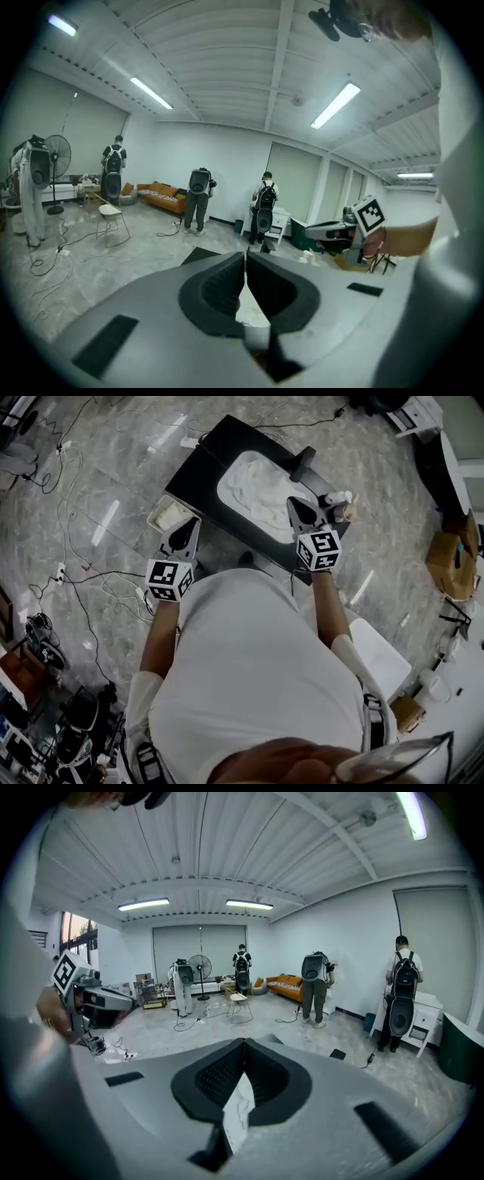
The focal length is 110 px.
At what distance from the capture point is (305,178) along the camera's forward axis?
9.914ft

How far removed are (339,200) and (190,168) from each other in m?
4.625

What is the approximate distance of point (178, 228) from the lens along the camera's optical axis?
217.3 centimetres

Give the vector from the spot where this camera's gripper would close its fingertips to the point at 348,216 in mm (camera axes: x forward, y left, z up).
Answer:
(102, -242, 2)

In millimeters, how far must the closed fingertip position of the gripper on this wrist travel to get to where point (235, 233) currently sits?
2771

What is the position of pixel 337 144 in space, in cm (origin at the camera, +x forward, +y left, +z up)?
(226.9, -240.2, 127.5)

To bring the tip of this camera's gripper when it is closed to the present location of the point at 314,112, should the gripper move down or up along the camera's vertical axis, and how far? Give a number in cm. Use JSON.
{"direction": "up", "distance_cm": 164.2}

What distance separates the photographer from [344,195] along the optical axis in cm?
282.7

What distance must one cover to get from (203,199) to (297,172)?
2.572m

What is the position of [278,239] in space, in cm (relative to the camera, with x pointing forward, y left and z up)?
(268.2, -89.4, -113.3)

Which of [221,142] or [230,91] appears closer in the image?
[230,91]

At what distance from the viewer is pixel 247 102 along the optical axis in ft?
6.654

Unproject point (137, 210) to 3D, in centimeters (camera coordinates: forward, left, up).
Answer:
(227.8, 265.4, -39.7)

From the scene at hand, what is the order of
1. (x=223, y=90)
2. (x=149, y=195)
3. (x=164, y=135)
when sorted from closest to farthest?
(x=223, y=90), (x=149, y=195), (x=164, y=135)

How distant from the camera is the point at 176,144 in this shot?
3122 millimetres

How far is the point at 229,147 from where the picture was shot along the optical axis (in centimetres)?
302.4

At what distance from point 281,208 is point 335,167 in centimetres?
214.9

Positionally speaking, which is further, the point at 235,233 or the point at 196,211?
the point at 235,233

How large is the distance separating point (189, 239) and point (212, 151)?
234.8cm

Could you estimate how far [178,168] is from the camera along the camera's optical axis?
3175 millimetres

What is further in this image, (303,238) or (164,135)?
(164,135)

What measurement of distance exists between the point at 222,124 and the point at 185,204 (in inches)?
92.05

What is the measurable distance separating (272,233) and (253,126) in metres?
2.804

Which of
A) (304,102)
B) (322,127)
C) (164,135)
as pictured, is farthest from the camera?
(164,135)

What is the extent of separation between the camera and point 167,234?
1.836m

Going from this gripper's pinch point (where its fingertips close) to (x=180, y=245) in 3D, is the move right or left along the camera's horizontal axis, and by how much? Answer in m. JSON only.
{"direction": "left", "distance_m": 1.038}

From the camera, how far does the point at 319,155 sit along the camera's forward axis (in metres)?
2.888
